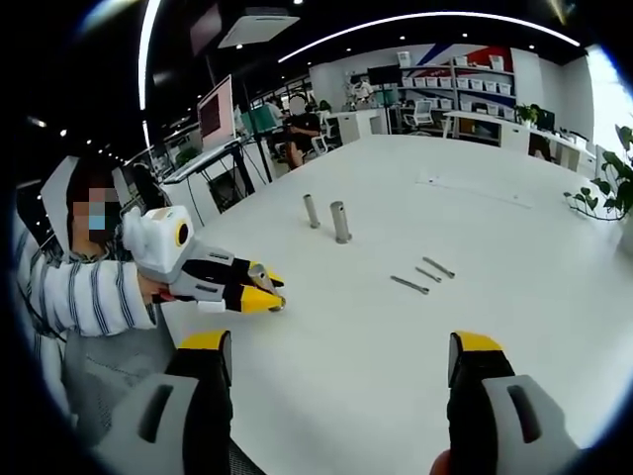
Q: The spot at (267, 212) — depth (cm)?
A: 48.4
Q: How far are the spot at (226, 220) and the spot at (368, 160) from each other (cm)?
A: 48.0
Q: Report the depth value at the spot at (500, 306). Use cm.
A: 17.5
